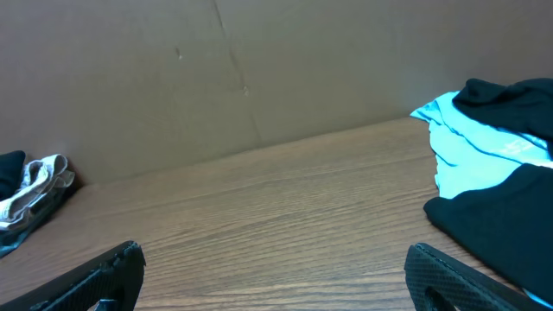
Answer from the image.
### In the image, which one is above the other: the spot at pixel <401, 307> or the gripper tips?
the gripper tips

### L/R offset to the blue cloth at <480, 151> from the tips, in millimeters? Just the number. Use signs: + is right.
299

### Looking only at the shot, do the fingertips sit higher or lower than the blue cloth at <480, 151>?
lower

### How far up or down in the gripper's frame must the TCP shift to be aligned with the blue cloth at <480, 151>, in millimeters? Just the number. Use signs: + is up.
-93

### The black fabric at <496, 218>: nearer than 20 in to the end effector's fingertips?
yes

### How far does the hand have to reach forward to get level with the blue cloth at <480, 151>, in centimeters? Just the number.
29.9

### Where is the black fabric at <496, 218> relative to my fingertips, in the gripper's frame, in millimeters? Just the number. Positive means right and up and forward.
(238, -116, 172)

